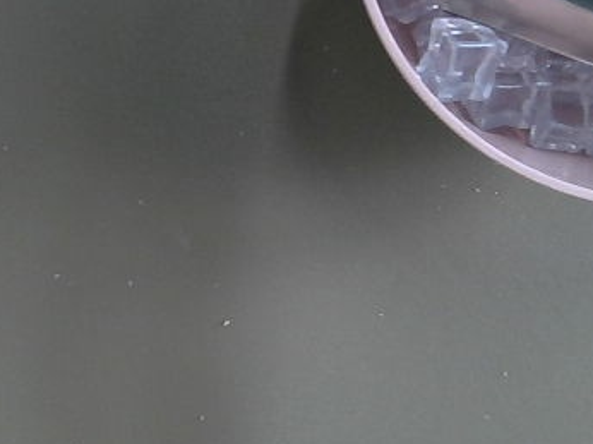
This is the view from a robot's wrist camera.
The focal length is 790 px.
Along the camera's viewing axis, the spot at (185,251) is 35.3 centimetres out.
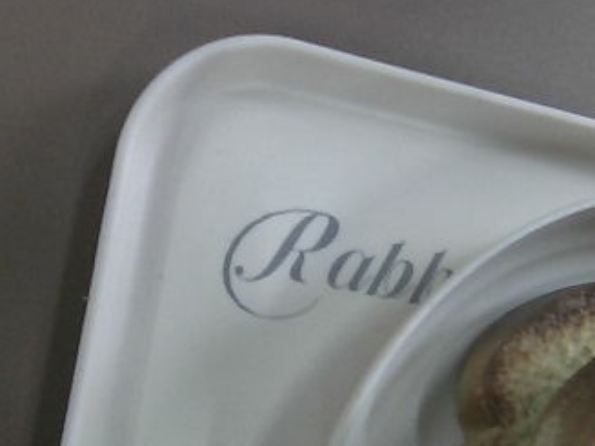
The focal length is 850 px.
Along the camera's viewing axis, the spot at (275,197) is 20.7 centimetres out.
